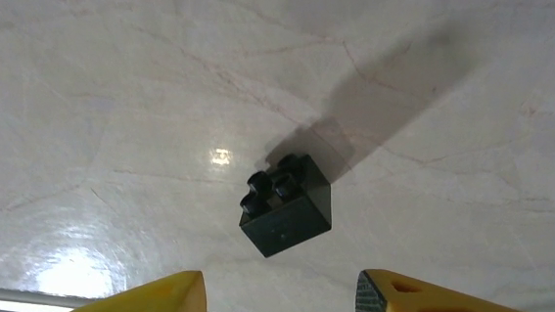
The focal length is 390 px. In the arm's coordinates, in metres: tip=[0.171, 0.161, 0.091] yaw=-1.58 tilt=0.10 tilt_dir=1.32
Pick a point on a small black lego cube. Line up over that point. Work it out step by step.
Small black lego cube: at (287, 203)
Spot straight below the gripper: (298, 154)
Gap right in the picture ~ -0.003 m
Gap up in the picture ~ -0.009 m
Picture right, in the arm's axes = (cos(yaw), sin(yaw)) = (cos(-1.58), sin(-1.58)) = (-0.009, -1.000)
Picture up, in the arm's axes = (-sin(yaw), cos(yaw)) = (1.000, -0.009)
Move = gap right * picture right + gap up * picture up = -0.003 * (-0.009, -1.000) + (-0.009) * (1.000, -0.009) = (-0.009, 0.003) m
New position = tip + move = (0.171, 0.161) + (-0.009, 0.003) = (0.162, 0.164) m
Distance to move = sqrt((-0.009)**2 + 0.003**2) = 0.009 m
Lined up before moving (within 0.02 m)? 0.009 < 0.02, so yes
